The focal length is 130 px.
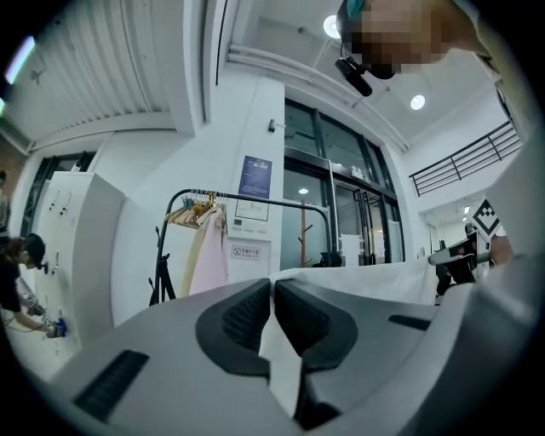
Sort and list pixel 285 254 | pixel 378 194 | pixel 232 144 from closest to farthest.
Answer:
1. pixel 232 144
2. pixel 285 254
3. pixel 378 194

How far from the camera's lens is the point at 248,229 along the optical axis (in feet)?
3.684

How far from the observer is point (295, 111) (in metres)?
2.549

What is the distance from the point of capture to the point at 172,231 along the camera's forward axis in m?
0.930

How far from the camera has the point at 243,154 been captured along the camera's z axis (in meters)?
1.292

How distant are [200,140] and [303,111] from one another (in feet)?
9.260

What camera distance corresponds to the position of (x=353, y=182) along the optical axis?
224.5 cm

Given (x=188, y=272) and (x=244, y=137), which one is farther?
(x=244, y=137)

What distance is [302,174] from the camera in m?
2.017

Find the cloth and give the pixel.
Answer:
(366,282)

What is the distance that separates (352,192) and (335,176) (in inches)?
21.15

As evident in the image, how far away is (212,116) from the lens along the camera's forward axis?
1318mm

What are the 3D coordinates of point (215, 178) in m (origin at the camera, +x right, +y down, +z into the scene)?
(-0.523, -0.352, 1.149)

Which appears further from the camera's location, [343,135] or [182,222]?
[343,135]

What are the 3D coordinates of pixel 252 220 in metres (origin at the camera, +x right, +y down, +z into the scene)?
(-0.166, 0.044, 1.155)

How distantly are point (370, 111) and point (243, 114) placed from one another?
3.572 metres

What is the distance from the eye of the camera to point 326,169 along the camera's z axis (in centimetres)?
199.5

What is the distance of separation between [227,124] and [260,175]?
2.705 ft

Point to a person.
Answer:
(17,273)
